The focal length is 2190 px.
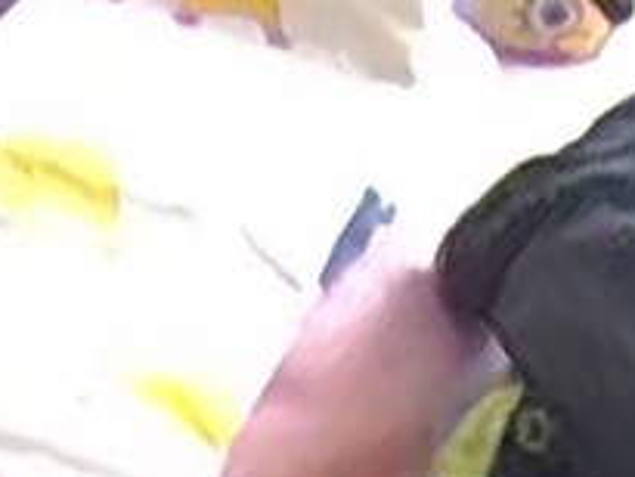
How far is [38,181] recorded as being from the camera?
22.90 inches

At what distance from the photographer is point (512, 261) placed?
57.7 cm

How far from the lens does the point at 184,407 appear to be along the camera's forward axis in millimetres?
524

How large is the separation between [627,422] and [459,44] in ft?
0.746

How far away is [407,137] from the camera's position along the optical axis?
678 millimetres

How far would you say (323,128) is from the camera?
2.259 feet

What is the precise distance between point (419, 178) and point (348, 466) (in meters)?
0.109

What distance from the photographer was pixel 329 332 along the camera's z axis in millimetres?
634

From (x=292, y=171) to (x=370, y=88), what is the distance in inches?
1.42

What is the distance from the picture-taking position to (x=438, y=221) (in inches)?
26.29

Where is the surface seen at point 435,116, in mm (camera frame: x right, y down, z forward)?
(37, -38, 679)

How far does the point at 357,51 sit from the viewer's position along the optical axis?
2.269ft

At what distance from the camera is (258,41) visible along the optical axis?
2.322 ft

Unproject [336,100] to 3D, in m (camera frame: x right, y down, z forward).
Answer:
(0.006, -0.044, 0.692)

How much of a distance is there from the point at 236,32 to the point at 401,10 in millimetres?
56

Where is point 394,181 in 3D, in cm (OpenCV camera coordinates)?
(2.4, -1.8, 67.4)
